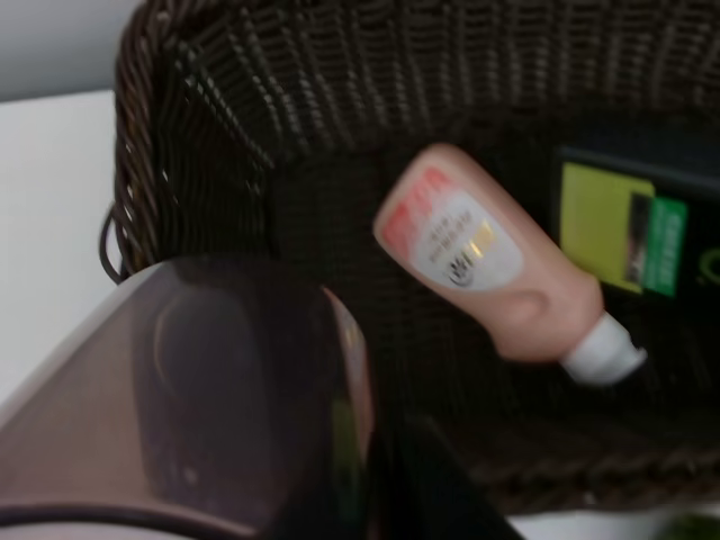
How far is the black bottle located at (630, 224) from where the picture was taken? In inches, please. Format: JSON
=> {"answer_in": 10.3}
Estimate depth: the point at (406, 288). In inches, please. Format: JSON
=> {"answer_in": 12.3}
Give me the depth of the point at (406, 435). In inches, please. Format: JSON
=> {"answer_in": 4.3}
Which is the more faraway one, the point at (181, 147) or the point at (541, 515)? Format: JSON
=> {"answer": "point at (181, 147)"}
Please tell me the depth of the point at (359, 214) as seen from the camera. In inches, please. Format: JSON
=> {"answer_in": 12.7}
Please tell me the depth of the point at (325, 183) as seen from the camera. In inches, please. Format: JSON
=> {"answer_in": 12.9}
